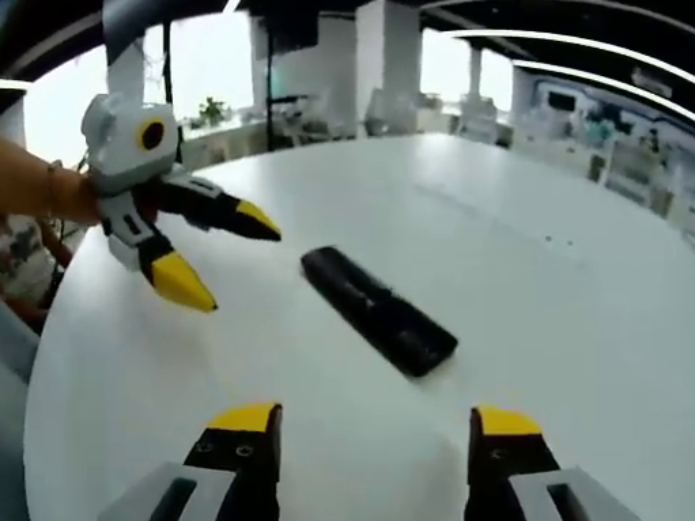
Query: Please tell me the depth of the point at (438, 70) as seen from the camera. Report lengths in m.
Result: 3.4 metres
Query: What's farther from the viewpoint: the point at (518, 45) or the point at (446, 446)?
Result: the point at (518, 45)
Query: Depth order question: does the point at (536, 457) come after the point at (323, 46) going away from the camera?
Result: no
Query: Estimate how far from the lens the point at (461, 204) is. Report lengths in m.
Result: 0.4 metres
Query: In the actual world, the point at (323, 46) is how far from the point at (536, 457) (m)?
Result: 3.8 metres
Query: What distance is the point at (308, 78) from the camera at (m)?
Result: 2.8 metres
